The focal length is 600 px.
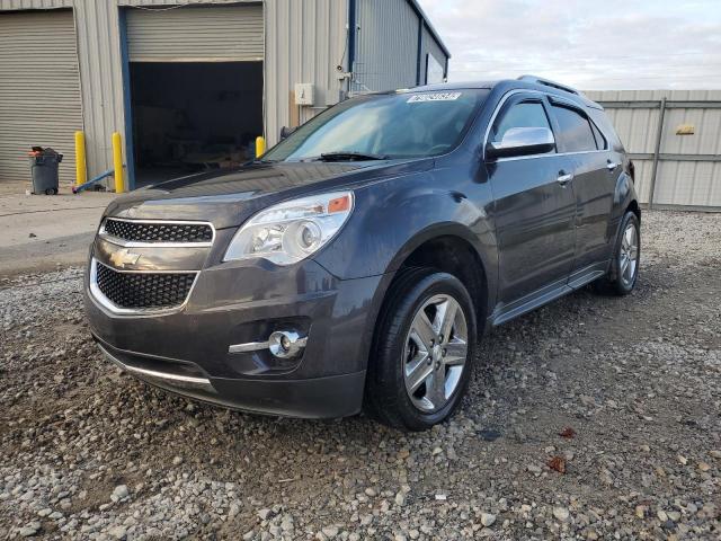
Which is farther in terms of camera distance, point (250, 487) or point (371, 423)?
point (371, 423)

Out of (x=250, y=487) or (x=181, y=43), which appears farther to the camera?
(x=181, y=43)

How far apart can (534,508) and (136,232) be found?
6.61ft

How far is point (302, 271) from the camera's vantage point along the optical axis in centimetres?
230

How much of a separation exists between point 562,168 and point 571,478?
2.22 metres

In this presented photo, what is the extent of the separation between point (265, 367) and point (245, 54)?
12.5 metres

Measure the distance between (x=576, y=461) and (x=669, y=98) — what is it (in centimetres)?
1192

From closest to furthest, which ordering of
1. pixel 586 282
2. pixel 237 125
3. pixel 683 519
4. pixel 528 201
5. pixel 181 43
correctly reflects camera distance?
pixel 683 519
pixel 528 201
pixel 586 282
pixel 181 43
pixel 237 125

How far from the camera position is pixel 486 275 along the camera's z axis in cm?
320

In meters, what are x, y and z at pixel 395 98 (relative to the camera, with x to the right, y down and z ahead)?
(0.24, -1.15, 4.00)

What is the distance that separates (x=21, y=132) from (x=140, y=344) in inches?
626

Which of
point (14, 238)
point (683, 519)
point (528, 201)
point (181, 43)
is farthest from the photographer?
point (181, 43)

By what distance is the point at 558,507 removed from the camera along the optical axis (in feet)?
7.49

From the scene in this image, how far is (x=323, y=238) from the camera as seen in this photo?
7.80 feet

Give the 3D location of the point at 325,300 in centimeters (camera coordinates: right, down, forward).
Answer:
(-14, 12, 231)

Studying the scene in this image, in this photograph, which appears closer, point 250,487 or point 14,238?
point 250,487

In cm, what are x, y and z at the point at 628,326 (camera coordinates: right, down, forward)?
(203, 42, 454)

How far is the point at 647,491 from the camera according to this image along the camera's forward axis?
2379mm

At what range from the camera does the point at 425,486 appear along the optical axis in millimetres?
2445

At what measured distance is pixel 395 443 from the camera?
277 cm

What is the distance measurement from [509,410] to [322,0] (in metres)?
11.4

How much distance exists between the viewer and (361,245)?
2.42 m

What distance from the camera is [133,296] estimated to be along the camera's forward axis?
8.46 feet
